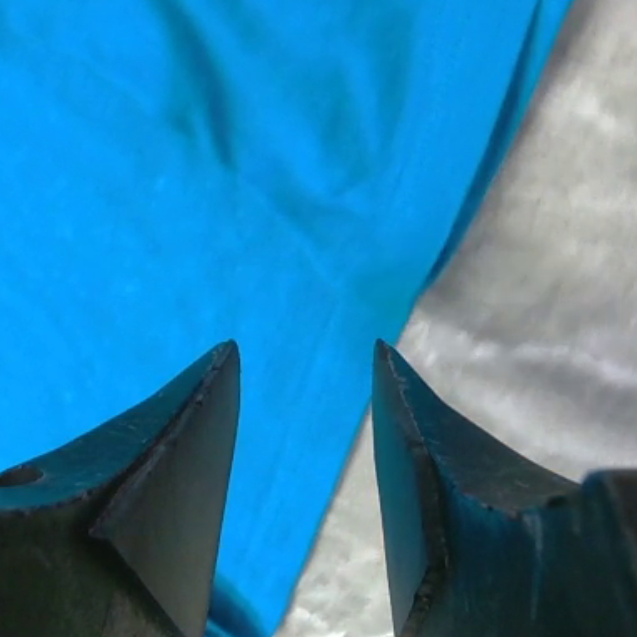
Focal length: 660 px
> If the image centre were the origin and the x-axis pointed left, would the teal cloth at (110,127)'s x value be negative or positive? Return JSON.
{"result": "positive"}
> If this photo were mirrored side-to-side, on which side of centre would the teal cloth at (110,127) be: right or left? Return JSON.
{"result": "right"}
